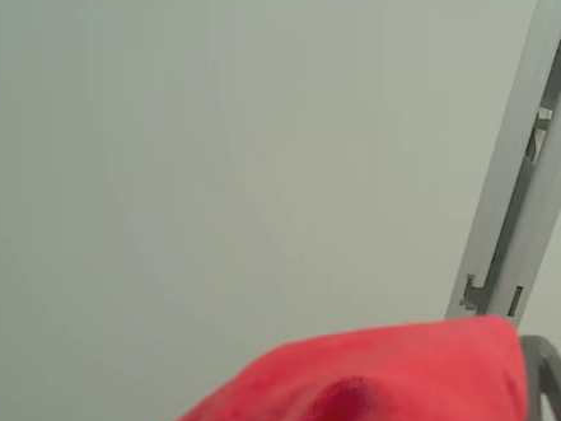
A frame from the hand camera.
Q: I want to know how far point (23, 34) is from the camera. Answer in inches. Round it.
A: 22 in
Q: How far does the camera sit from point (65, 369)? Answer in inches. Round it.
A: 25 in
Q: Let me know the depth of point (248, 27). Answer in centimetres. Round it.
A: 56 cm
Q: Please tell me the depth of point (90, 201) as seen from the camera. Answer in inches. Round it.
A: 24 in
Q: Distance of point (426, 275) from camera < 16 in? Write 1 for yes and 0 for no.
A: 0
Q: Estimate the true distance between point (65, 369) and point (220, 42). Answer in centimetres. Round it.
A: 33 cm
